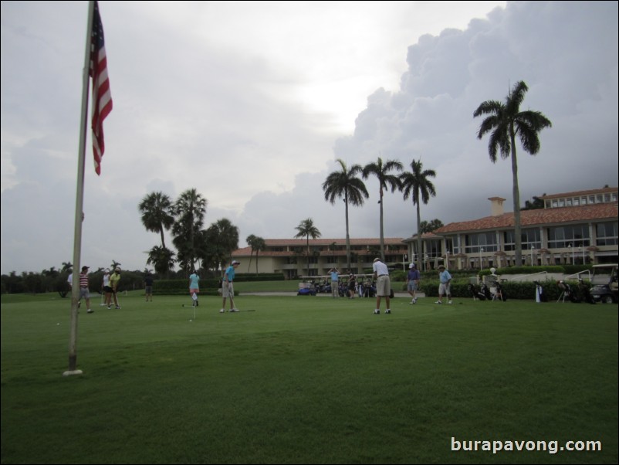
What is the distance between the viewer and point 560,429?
4605 mm

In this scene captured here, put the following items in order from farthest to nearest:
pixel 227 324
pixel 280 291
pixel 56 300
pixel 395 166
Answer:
pixel 395 166 → pixel 280 291 → pixel 227 324 → pixel 56 300

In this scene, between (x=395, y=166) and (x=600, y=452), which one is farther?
(x=395, y=166)

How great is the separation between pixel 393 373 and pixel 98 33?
6.30 m

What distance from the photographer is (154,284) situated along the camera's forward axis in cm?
4806

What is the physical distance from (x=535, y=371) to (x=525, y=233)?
40.5m

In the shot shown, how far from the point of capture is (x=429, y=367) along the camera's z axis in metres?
6.14

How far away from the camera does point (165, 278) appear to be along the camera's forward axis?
186 ft

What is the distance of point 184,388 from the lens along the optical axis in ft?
16.7

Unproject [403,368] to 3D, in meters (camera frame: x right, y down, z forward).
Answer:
(1.28, 1.87, 6.04)

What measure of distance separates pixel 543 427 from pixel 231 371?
145 inches

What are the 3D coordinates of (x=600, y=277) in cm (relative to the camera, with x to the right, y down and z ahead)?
(1245, 193, 1886)

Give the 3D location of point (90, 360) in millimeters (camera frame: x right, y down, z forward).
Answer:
(-3080, 1798, 6211)

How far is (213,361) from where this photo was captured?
6.30m

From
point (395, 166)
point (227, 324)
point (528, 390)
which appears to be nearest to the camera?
point (528, 390)

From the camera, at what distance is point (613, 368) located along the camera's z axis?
646 centimetres

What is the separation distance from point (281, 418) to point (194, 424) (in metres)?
0.85

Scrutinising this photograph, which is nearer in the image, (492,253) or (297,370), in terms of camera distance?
(297,370)

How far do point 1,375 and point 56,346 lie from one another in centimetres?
199

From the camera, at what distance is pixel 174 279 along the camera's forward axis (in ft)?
170

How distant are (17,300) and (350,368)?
4499 millimetres

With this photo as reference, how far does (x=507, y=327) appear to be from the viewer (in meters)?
10.1

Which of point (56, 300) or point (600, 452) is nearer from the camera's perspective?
point (600, 452)
